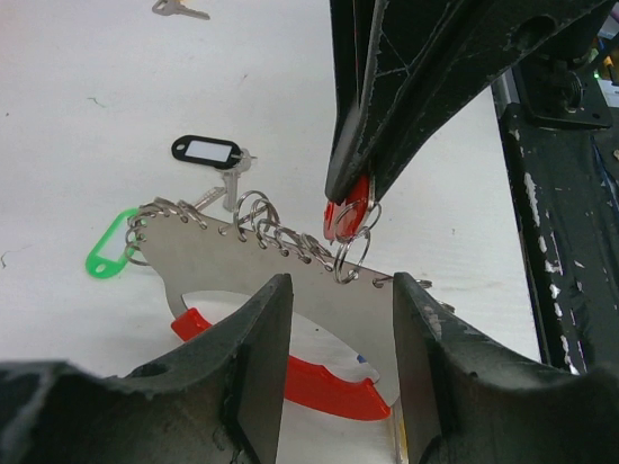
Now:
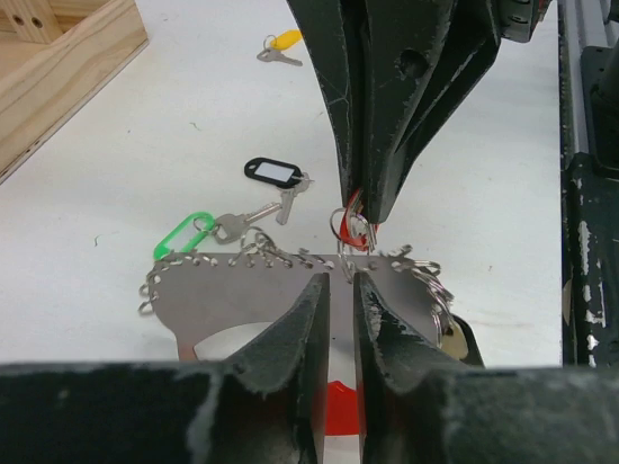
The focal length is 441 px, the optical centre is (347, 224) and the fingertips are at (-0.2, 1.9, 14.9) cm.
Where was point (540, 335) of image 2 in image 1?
[510, 291]
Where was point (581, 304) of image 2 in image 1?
[538, 255]
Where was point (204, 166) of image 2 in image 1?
[120, 151]
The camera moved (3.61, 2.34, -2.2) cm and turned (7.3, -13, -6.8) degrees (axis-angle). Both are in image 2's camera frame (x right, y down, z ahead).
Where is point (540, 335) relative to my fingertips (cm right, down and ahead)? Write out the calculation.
Match in image 1: (510, 291)
Lens distortion: small
Without the rotation = (510, 291) rotated by (-7.3, 13, 6.8) degrees = (630, 391)
Parallax in x = 630 - 540 = 90 px
Pixels from centre = 630 - 347 = 283 px
Depth = (focal length * move right - pixels from centre * move ahead) / parallax = (441 * 3.61 - 283 * (-2.2)) / 90 = (1592.01 - (-622.6)) / 90 = 2214.61 / 90 = 24.6 cm
Right of the camera = (x - centre x) * depth / focal length = (540 - 347) * 24.6 / 441 = 10.8 cm
Down from the camera = (y - centre y) * depth / focal length = (335 - 224) * 24.6 / 441 = 6.2 cm
From the fingertips = (right, down, depth) - fingertips = (10.8, 6.2, 24.6) - (-0.2, 1.9, 14.9) = (11.0, 4.3, 9.7) cm
Between the fingers? no
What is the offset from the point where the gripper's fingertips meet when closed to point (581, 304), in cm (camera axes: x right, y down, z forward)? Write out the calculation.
Match in image 1: (538, 255)
Lens distortion: small
Without the rotation = (538, 255) rotated by (-7.3, 13, 6.8) degrees = (669, 354)
Parallax in x = 669 - 581 = 88 px
Pixels from centre = 669 - 347 = 322 px
Depth = (focal length * move right - pixels from centre * move ahead) / parallax = (441 * 3.61 - 322 * (-2.2)) / 88 = (1592.01 - (-708.4)) / 88 = 2300.41 / 88 = 26.1 cm
Right of the camera ~ 14.0 cm
Down from the camera ~ 4.8 cm
From the fingertips = (right, down, depth) - fingertips = (14.0, 4.8, 26.1) - (-0.2, 1.9, 14.9) = (14.2, 2.9, 11.2) cm
Between the fingers? no
